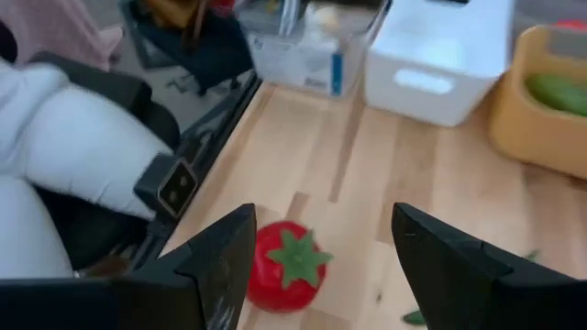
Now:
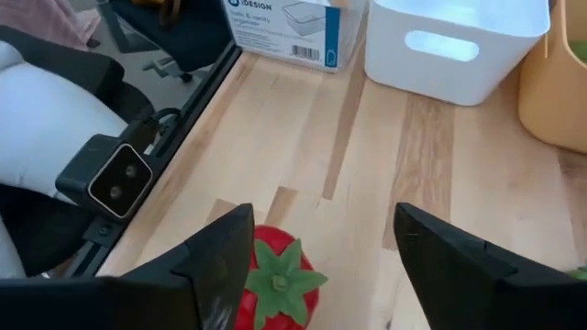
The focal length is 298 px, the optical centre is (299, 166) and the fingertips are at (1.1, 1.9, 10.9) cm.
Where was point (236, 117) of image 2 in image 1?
[260, 136]
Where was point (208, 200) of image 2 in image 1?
[239, 202]
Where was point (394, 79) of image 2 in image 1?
[388, 106]
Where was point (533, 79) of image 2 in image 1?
[498, 107]
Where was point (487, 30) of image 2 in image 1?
[456, 71]
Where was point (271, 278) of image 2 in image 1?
[293, 257]
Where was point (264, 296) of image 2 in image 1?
[288, 267]
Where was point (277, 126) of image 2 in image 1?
[293, 143]
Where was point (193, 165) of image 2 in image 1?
[228, 175]
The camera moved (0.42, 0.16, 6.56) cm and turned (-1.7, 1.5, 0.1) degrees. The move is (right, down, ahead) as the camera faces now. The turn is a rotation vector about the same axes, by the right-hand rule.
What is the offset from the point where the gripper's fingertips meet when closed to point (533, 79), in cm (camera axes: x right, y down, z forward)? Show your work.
Same point in image 1: (498, 107)
Lens distortion: small
Without the rotation = (498, 107) rotated by (1.7, -1.5, -0.1) degrees = (488, 98)
Parallax in x = 488 − 533 = -45 px
Pixels from centre = 488 − 299 = 189 px
Depth = (focal length × move right − pixels from centre × move ahead) ÷ parallax = (298 × 0.42 − 189 × 6.56) ÷ (-45) = (125.16 − 1239.84) ÷ (-45) = -1114.68 ÷ (-45) = 24.8 cm
Right of the camera ≈ 19.7 cm
Down from the camera ≈ -7.4 cm
Offset = (right, down, depth) − fingertips = (19.7, -7.4, 24.8) − (1.1, 1.9, 10.9) = (18.6, -9.3, 13.9) cm
Between the fingers? no
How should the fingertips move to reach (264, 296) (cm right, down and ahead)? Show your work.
Same point in image 1: (288, 267)
Lens distortion: small
Without the rotation = (288, 267) rotated by (1.7, -1.5, -0.1) degrees = (280, 257)
Parallax in y = 257 − 296 = -39 px
Pixels from centre = 257 − 166 = 91 px
Depth = (focal length × move down − pixels from centre × move ahead) ÷ parallax = (298 × 0.16 − 91 × 6.56) ÷ (-39) = (47.68 − 596.96) ÷ (-39) = -549.28 ÷ (-39) = 14.1 cm
Right of the camera = (x − centre x) × depth ÷ focal length = (264 − 299) × 14.1 ÷ 298 = -1.7 cm
Down from the camera = (y − centre y) × depth ÷ focal length = (296 − 166) × 14.1 ÷ 298 = 6.2 cm
Offset = (right, down, depth) − fingertips = (-1.7, 6.2, 14.1) − (1.1, 1.9, 10.9) = (-2.8, 4.3, 3.2) cm
Between the fingers? no
